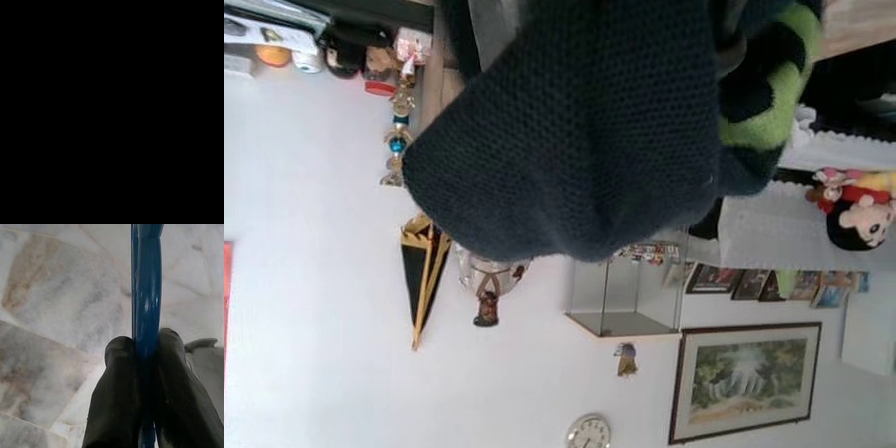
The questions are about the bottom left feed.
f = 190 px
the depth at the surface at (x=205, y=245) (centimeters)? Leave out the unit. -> 56.2
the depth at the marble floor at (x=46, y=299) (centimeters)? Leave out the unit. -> 65.6
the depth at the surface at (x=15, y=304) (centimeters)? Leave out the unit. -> 67.6
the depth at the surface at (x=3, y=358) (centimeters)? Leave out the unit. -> 70.1
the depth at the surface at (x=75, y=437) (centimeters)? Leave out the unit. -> 69.9
